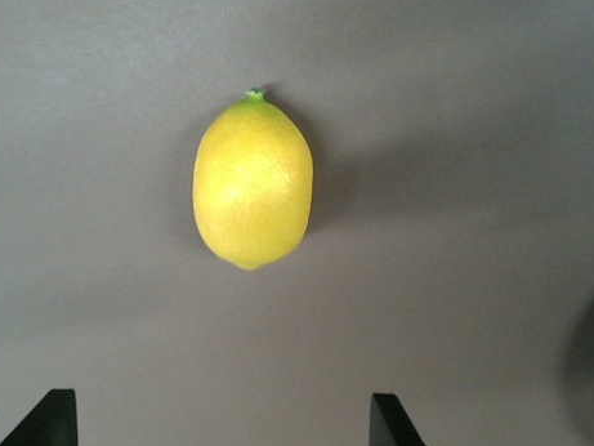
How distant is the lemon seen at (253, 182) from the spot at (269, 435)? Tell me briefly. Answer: Around 21.4 centimetres, point to point.
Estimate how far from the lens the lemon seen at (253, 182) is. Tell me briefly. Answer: The depth is 23.3 centimetres.
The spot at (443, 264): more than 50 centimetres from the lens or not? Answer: no
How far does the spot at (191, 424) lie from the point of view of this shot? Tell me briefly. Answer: It's 35.7 centimetres away.
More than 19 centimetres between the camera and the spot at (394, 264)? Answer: yes
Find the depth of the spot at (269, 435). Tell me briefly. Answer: Approximately 36.0 centimetres.
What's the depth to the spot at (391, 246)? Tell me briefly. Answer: Somewhere near 30.8 centimetres.
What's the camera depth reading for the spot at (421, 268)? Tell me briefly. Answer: I'd say 31.3 centimetres.
